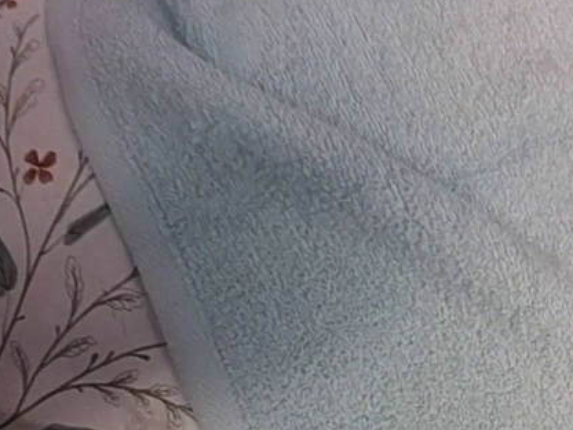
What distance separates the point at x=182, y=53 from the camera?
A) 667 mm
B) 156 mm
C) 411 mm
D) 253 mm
B
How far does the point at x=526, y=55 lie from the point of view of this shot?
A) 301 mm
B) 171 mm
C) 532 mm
B
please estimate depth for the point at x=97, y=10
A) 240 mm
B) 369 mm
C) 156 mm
C
